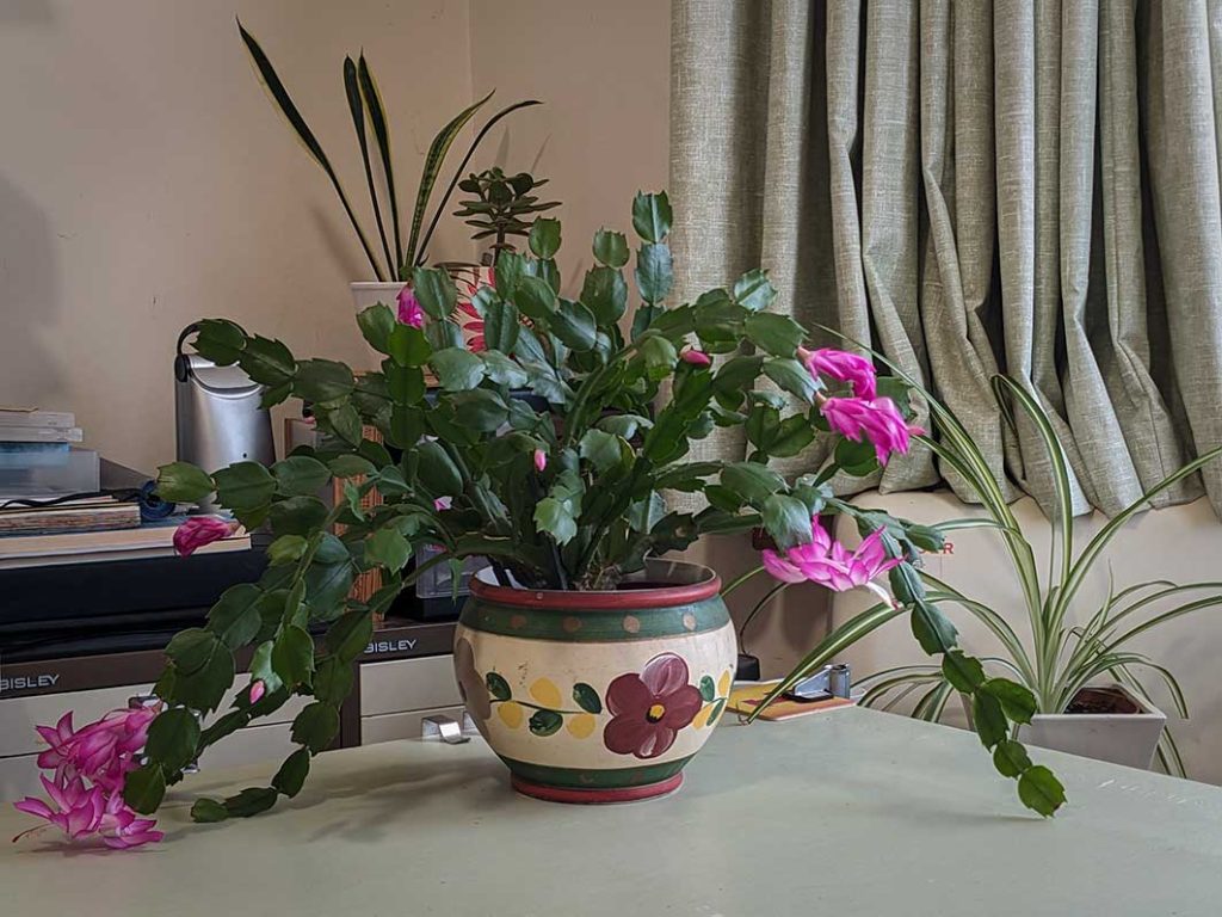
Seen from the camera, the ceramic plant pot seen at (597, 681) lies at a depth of 1.67 metres.
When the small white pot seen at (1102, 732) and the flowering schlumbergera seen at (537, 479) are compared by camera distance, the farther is the small white pot.
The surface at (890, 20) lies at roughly 2.69 metres from the camera.
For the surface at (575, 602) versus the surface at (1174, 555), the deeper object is the surface at (1174, 555).
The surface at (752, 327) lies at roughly 1.64 metres from the camera.
